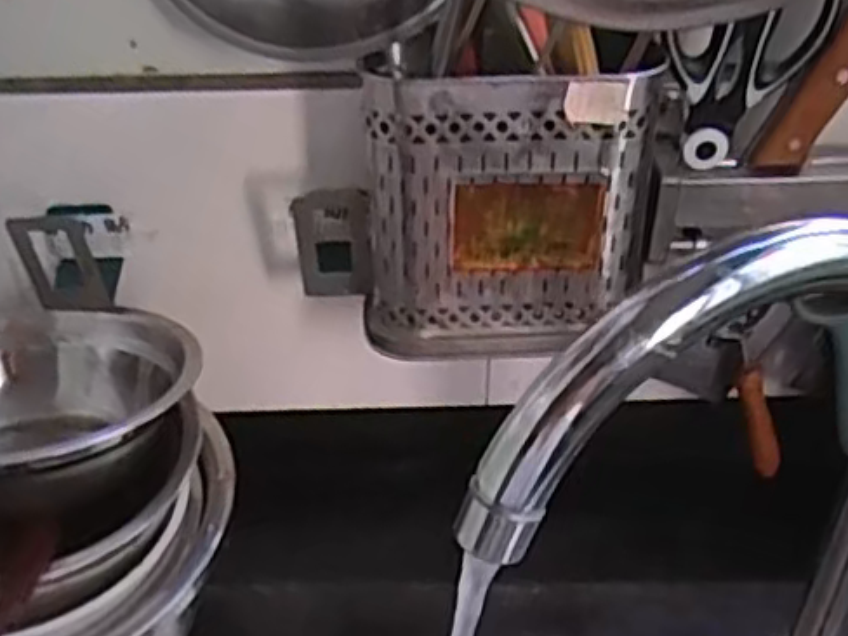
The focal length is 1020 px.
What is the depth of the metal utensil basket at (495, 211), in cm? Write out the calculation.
Endpoints: (368, 207), (647, 207)
Physical size ≈ 15.1 cm
Size in the image = 647 − 368 = 279 px
Distance = focal length × physical size / size in the image = 1020 × 15.1 / 279 = 55.2 cm
